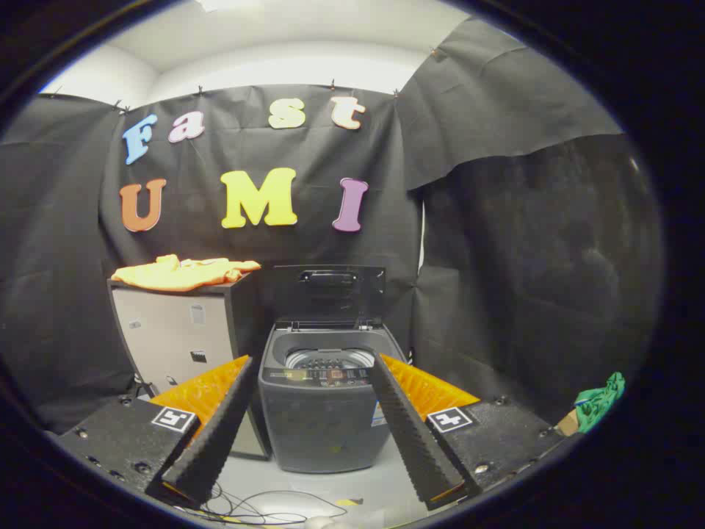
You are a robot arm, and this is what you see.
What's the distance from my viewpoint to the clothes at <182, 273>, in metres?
0.467 m

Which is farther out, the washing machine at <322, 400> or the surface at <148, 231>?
the surface at <148, 231>

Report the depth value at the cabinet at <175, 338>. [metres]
0.418 m

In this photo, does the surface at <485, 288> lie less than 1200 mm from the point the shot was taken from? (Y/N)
Y

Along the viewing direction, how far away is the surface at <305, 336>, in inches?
26.3 in

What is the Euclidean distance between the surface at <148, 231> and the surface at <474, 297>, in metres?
1.484 m

